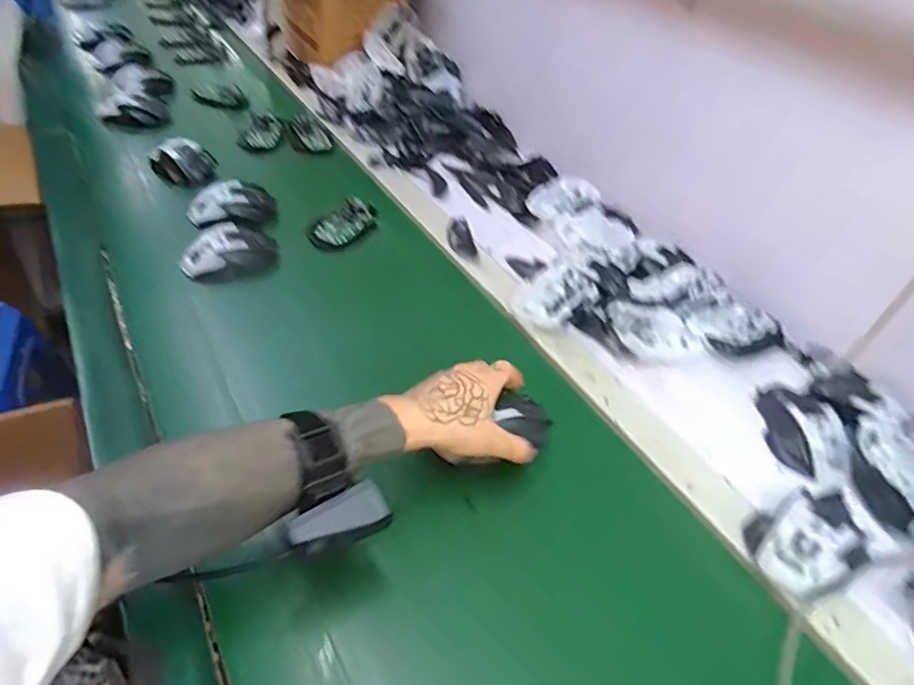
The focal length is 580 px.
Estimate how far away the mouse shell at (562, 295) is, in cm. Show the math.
Endpoints: (521, 319), (586, 272)
Real span ≈ 9.6 cm
Span in the image = √((586 - 521)² + (319 - 272)²) = 80 px
Distance = focal length · real span / span in the image = 580 · 9.6 / 80 = 69.6 cm
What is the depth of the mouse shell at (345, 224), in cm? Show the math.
Endpoints: (313, 245), (372, 205)
Real span ≈ 9.8 cm
Span in the image = √((372 - 313)² + (245 - 205)²) = 71 px
Distance = focal length · real span / span in the image = 580 · 9.8 / 71 = 80.1 cm
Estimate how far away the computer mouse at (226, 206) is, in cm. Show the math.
Endpoints: (186, 209), (278, 209)
Real span ≈ 12.6 cm
Span in the image = 278 - 186 = 92 px
Distance = focal length · real span / span in the image = 580 · 12.6 / 92 = 79.4 cm
